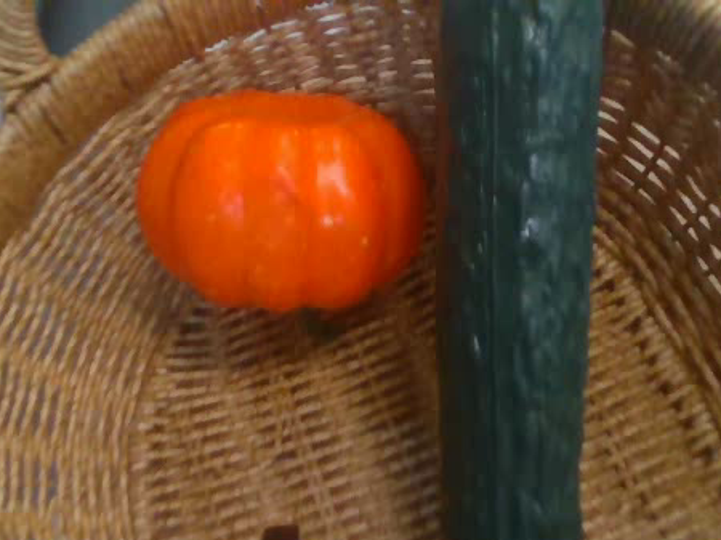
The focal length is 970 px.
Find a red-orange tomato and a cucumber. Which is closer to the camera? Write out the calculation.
Red-orange tomato: at (281, 199), depth ≈ 25.0 cm
Cucumber: at (518, 321), depth ≈ 22.2 cm
Comparison: 22.2 < 25.0
Closer to the camera: cucumber
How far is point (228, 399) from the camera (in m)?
0.311
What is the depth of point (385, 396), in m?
0.297
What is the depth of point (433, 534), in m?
0.281
